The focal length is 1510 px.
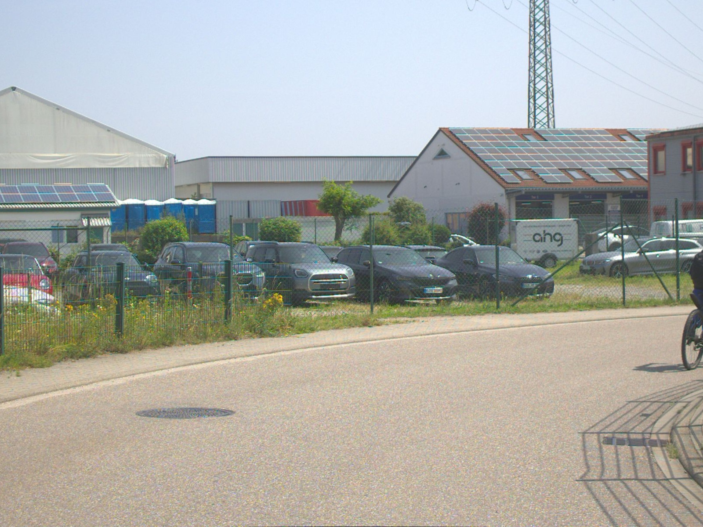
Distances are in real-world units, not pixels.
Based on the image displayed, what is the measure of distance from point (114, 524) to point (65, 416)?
476 cm

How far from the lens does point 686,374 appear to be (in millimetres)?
17373

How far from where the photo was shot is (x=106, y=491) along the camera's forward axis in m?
9.08

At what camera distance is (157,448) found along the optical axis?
11004 mm

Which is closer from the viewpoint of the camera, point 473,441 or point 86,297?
point 473,441

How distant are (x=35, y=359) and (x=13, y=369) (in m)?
0.59

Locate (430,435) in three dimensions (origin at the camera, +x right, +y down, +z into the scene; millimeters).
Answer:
(628, 1349, 11896)

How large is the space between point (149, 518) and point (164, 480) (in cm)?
121

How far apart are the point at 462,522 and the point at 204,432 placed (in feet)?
13.3

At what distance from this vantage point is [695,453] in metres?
10.9

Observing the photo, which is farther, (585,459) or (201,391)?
(201,391)

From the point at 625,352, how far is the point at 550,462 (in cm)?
984

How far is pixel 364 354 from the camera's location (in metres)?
19.5

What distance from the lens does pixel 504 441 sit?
38.0 ft

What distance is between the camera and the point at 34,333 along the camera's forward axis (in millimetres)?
17356

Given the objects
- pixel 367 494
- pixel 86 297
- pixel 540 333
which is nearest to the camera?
pixel 367 494

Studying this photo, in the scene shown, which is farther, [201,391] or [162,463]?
[201,391]

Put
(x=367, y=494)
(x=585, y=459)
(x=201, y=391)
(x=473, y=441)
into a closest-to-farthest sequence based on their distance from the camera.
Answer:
(x=367, y=494) → (x=585, y=459) → (x=473, y=441) → (x=201, y=391)

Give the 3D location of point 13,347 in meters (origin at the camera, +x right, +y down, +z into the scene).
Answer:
(-3.72, 0.92, 16.56)

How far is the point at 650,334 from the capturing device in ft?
76.0

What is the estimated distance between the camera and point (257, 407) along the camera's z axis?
1373 cm

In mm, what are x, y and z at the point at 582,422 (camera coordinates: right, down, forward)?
(1984, 1358, 12936)

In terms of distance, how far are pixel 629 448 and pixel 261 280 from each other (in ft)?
36.6
